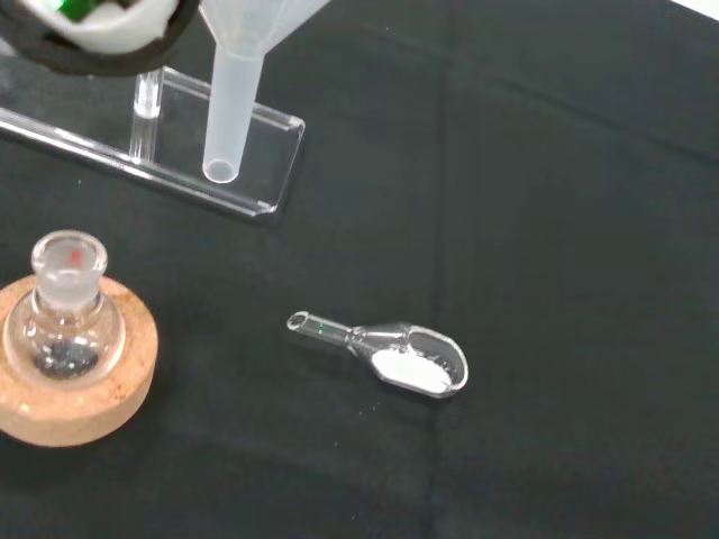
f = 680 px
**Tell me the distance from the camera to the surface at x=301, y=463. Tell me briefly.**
It's about 0.345 m away.

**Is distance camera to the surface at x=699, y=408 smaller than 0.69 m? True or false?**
True.

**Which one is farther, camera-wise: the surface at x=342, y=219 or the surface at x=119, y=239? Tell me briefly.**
It's the surface at x=342, y=219.

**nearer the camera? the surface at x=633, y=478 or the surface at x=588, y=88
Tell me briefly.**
The surface at x=633, y=478 is closer.

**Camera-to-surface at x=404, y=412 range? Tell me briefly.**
Close to 0.382 m.

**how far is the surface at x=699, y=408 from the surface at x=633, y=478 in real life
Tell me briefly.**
It comes to 0.091 m.

